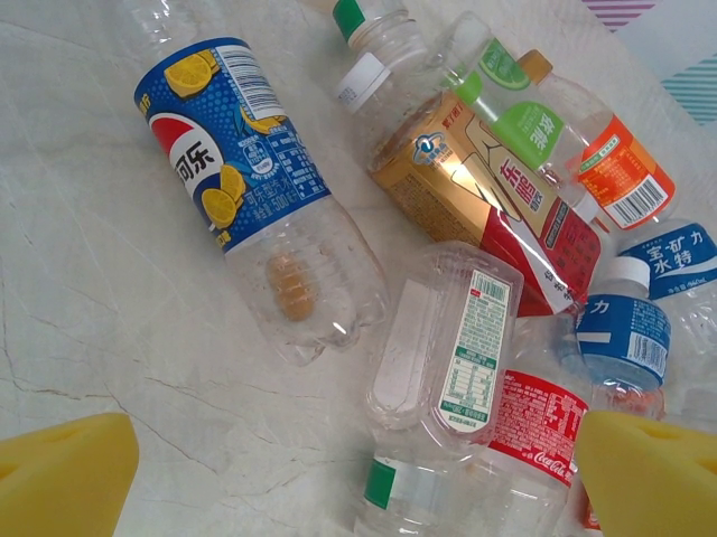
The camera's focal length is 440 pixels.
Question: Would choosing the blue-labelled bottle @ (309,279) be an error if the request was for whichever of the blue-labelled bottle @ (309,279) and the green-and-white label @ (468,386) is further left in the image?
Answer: no

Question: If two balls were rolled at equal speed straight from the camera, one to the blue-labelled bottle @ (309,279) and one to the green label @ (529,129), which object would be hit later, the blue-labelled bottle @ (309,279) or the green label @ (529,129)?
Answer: the green label

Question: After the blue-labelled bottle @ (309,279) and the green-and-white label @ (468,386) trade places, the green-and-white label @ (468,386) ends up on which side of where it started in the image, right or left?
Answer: left

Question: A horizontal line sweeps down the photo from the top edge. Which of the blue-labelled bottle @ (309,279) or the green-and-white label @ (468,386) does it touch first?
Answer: the blue-labelled bottle

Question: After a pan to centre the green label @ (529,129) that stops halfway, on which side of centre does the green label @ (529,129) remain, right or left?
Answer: right

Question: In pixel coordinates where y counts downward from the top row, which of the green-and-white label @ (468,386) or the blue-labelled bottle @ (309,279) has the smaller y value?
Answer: the blue-labelled bottle

